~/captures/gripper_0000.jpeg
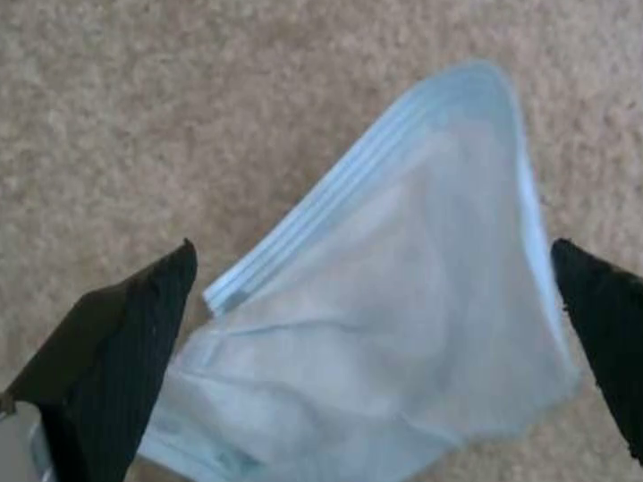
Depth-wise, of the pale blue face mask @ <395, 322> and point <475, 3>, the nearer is the pale blue face mask @ <395, 322>.
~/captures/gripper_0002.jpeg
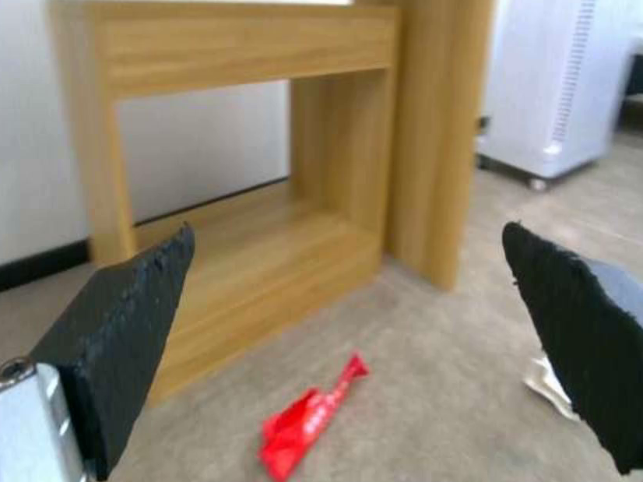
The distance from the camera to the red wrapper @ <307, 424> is fifty-nine centimetres.
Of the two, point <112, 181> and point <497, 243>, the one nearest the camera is point <112, 181>.
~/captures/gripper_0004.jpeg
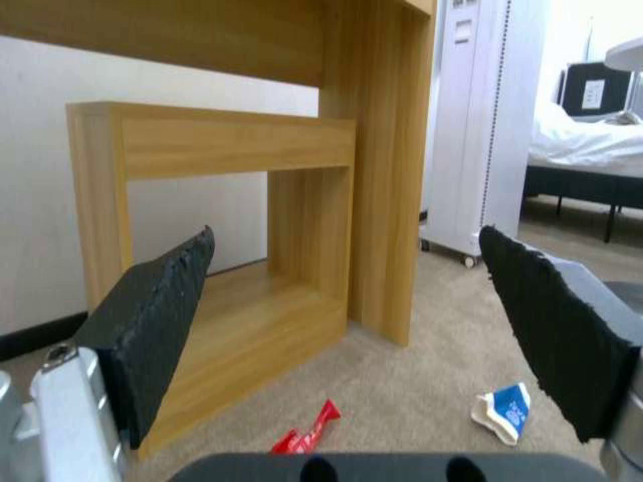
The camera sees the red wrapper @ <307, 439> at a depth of sixty-one centimetres.
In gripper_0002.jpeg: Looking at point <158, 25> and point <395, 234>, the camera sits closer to point <158, 25>.
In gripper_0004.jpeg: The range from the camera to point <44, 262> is eighty-four centimetres.
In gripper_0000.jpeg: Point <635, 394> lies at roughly nine centimetres from the camera.
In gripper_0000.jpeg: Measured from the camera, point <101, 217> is fifteen centimetres away.
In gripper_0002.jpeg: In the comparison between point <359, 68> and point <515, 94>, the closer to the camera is point <359, 68>.
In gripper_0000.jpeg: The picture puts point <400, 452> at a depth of fourteen centimetres.
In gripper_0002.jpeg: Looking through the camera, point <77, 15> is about forty-eight centimetres away.
